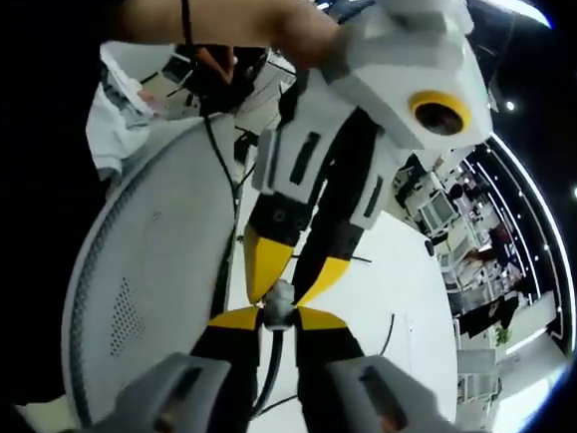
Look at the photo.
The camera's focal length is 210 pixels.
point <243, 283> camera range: 34.5 centimeters.
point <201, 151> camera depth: 20.0 centimeters.
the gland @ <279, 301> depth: 11.2 centimeters.
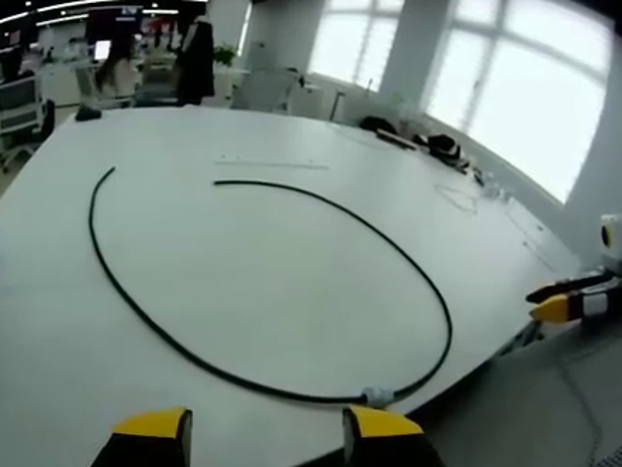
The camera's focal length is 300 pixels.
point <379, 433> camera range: 8.0 centimeters.
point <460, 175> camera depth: 141.2 centimeters.
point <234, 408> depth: 20.7 centimeters.
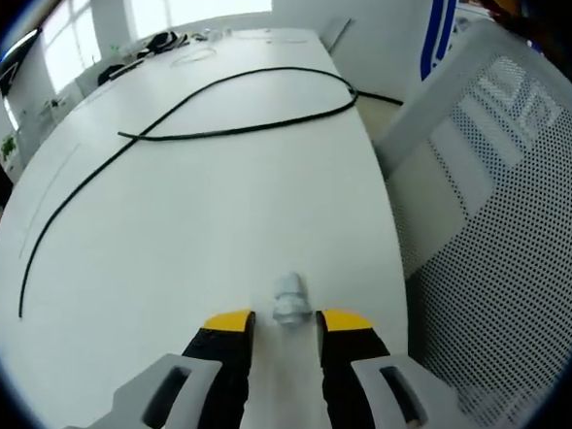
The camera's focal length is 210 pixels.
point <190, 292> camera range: 12.9 centimeters.
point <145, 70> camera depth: 54.6 centimeters.
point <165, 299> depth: 12.4 centimeters.
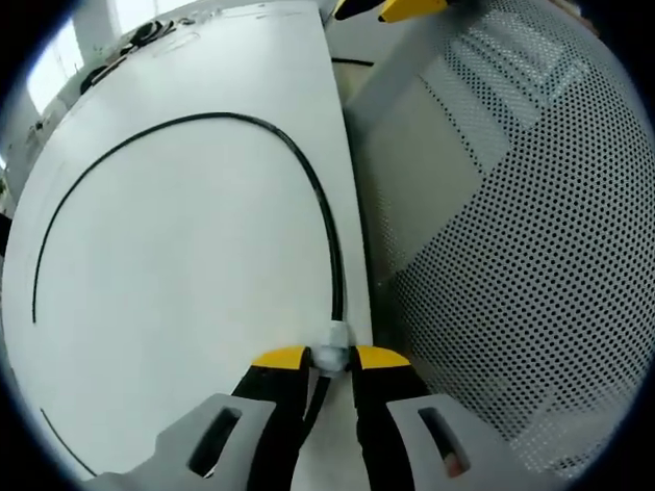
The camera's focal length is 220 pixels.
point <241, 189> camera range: 15.5 centimeters.
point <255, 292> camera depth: 12.9 centimeters.
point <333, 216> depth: 15.3 centimeters.
